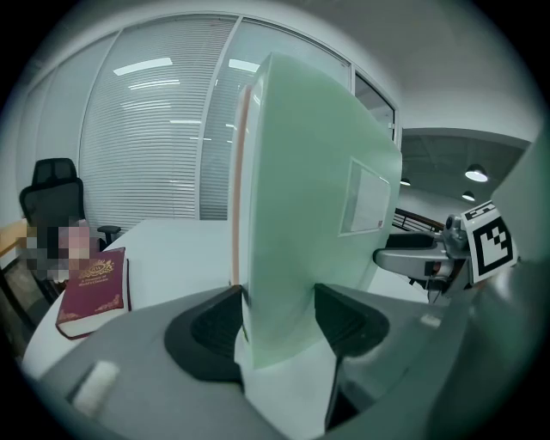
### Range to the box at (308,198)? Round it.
3 inches

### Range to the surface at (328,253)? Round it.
4 inches

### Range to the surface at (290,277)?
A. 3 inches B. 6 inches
A

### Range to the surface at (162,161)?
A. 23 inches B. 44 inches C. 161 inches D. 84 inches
A

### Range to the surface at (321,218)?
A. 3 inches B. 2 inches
A

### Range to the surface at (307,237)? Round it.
3 inches

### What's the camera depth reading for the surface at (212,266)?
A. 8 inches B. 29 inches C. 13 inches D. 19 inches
C

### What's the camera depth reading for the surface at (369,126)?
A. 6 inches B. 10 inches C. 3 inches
C

